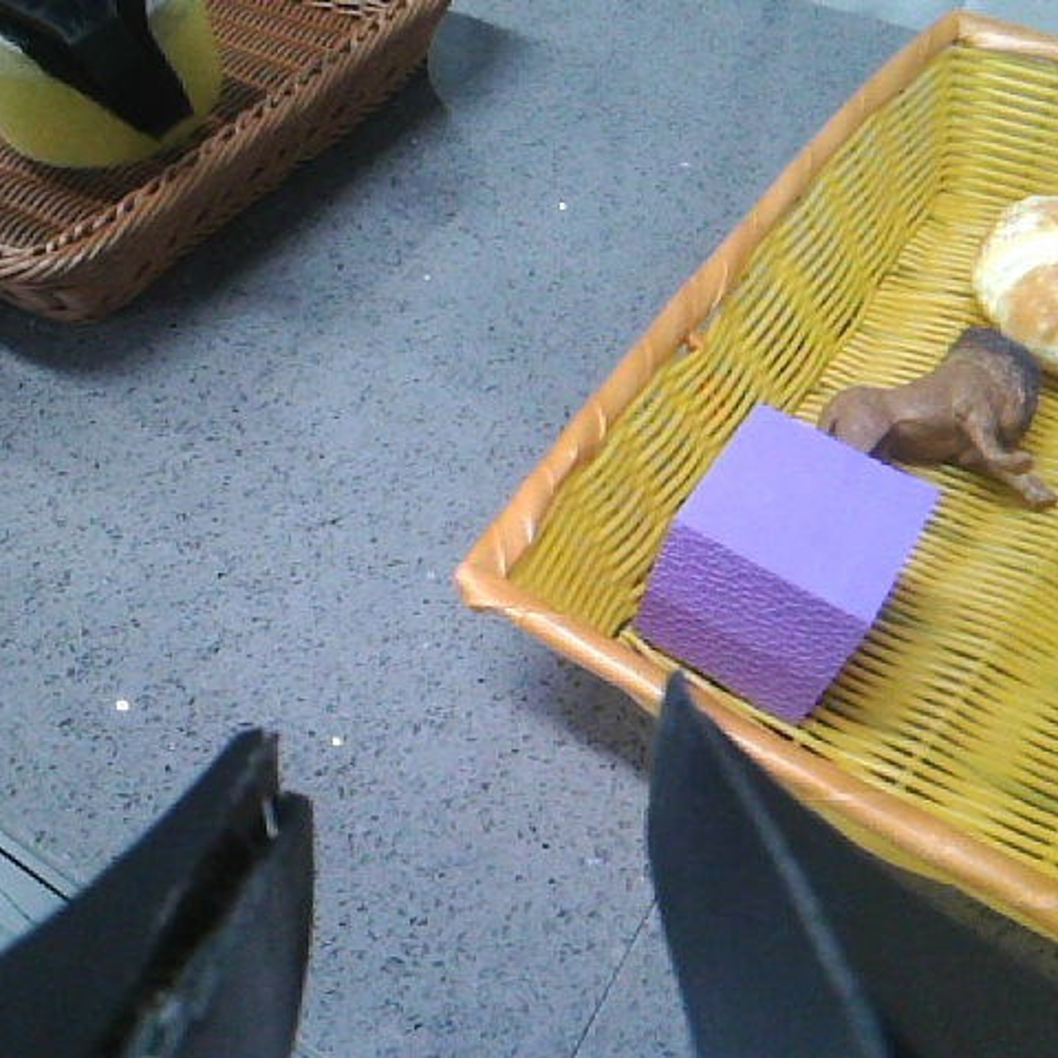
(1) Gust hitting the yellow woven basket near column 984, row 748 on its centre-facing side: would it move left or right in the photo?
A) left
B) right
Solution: B)
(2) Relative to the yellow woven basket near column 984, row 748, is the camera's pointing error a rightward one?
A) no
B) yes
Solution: A)
